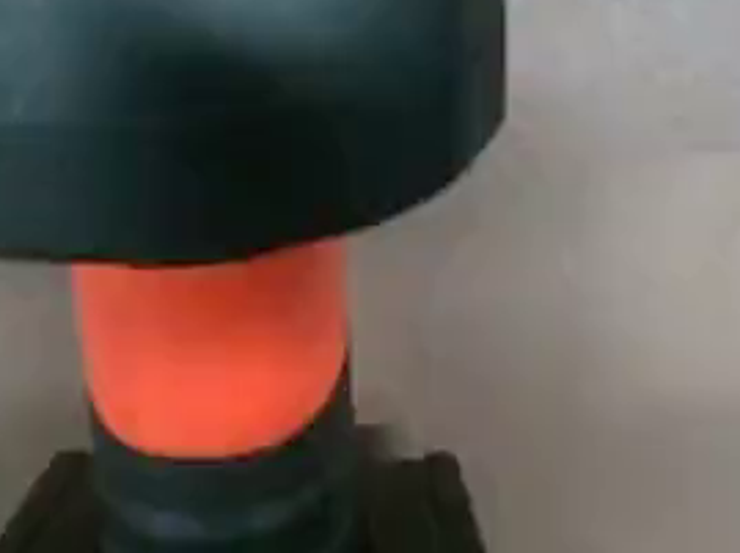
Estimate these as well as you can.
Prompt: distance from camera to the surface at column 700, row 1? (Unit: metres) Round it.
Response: I'd estimate 0.18 metres.

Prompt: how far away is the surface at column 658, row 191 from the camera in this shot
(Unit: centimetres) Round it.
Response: Its depth is about 19 centimetres.

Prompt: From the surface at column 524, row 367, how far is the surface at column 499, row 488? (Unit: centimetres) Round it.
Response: Roughly 2 centimetres.

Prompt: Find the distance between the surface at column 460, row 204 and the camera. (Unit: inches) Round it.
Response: The depth is 7 inches.

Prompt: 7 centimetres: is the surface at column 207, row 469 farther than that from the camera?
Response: yep

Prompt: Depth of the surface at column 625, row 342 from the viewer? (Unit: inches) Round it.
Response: 8 inches from the camera.

